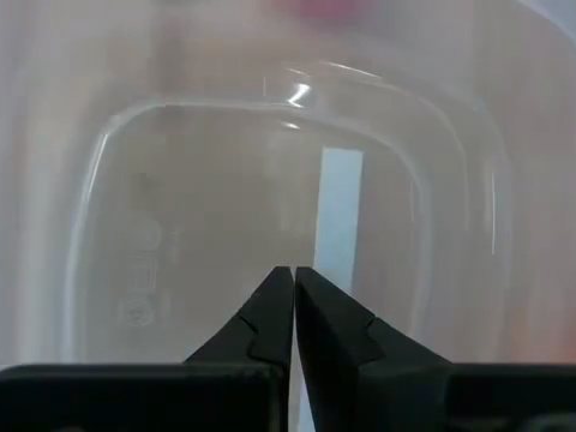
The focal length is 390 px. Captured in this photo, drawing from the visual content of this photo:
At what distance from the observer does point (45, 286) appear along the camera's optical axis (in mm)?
127

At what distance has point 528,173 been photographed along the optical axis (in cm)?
16.1

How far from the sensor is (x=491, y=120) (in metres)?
0.157

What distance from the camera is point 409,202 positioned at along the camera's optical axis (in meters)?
0.153

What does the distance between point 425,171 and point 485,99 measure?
0.121 ft

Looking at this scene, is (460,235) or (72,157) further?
(460,235)

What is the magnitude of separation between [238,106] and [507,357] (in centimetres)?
13.9

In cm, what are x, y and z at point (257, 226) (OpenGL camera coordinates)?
(-1.1, -0.4, -13.8)

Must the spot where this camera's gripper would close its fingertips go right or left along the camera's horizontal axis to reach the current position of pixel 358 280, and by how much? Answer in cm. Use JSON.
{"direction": "right", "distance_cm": 2.2}

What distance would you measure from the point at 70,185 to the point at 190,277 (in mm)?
52

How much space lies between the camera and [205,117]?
0.136 m

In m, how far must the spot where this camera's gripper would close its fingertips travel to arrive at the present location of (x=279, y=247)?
0.032

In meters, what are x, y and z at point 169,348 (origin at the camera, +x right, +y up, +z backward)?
(-0.041, -0.046, -0.131)

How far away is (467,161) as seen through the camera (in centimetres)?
15.6

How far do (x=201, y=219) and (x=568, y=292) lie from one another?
14.9 cm

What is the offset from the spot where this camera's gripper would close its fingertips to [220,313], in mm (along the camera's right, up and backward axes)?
(-27, -14, -25)

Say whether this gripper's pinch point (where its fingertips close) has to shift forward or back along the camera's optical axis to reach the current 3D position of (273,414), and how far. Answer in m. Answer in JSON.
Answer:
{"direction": "back", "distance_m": 0.074}

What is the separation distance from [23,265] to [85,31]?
8.0cm

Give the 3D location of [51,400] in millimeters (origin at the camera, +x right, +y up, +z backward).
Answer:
(-21, -16, -33)

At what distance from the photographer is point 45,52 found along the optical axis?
0.119 metres

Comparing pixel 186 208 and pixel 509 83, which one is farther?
pixel 509 83

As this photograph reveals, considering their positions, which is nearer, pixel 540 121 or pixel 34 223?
pixel 34 223

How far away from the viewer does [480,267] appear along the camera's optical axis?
157 mm

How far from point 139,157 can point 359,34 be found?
0.293 ft

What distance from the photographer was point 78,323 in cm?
12.8
